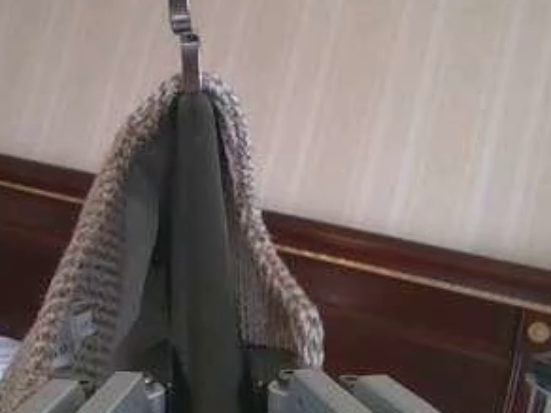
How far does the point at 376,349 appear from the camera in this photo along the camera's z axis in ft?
6.116

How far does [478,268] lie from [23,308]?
123.3cm

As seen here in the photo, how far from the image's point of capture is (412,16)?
6.699ft

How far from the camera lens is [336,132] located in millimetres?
2030

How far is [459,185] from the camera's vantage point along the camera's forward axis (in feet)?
6.369

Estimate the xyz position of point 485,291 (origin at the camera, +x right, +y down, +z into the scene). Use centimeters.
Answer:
(48.2, 19.8, 182.4)

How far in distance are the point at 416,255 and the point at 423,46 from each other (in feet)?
1.847

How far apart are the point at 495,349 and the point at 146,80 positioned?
119.2 centimetres

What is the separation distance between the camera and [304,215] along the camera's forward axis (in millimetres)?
2006

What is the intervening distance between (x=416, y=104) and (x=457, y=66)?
14.0 centimetres

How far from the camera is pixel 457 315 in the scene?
72.28 inches

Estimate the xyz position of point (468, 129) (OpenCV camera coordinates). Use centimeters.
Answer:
(47.9, -19.6, 196.1)

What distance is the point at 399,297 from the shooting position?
1.870m

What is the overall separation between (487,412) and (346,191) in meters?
0.625

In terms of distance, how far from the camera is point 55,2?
2294 mm

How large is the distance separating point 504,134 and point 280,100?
0.579m

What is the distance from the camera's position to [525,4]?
1.984 m

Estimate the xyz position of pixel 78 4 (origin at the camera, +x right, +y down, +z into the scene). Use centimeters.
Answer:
(-62.1, -63.8, 227.5)
